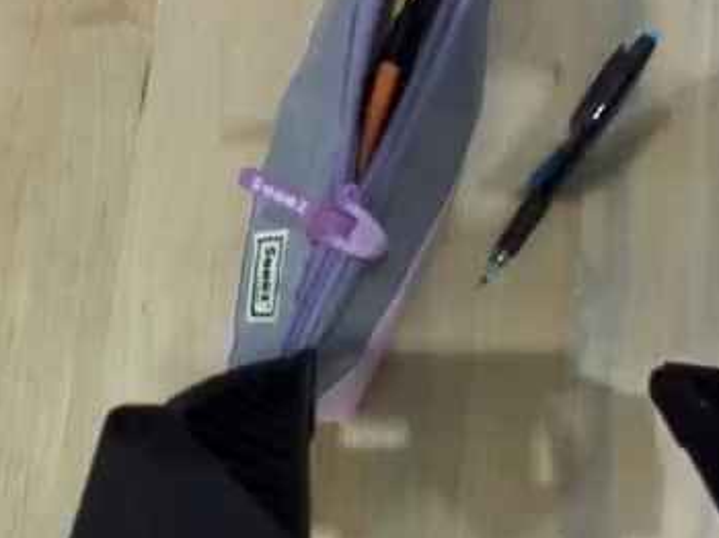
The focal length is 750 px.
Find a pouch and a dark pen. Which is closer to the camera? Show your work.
Pouch: pixel (344, 228), depth ≈ 27.2 cm
Dark pen: pixel (621, 70), depth ≈ 36.3 cm
Compare the depths: 27.2 < 36.3
Closer: pouch
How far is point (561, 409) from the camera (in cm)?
35.3
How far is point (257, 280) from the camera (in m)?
0.322
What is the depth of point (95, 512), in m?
0.125
